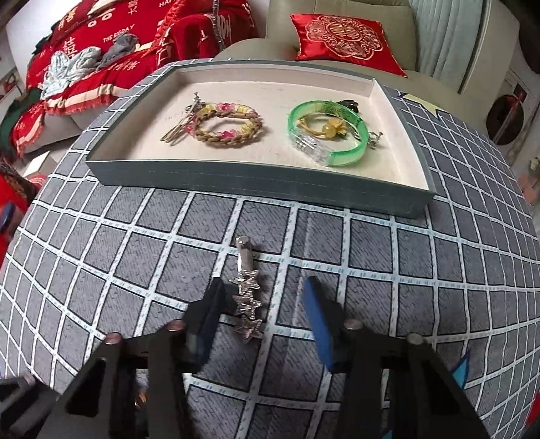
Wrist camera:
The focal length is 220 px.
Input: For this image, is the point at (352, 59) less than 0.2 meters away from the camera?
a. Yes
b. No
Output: b
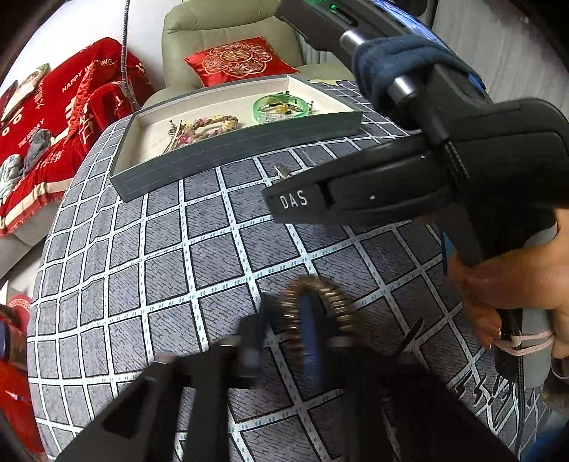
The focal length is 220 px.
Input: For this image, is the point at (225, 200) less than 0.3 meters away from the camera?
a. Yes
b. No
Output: a
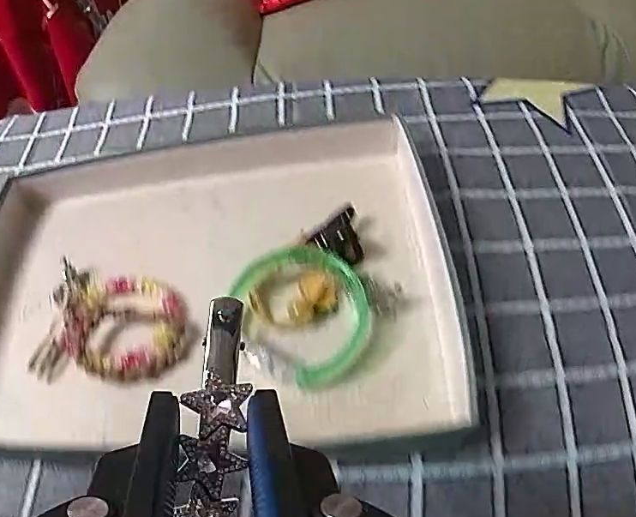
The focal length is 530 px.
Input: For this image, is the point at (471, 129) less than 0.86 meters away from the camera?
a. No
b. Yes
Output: b
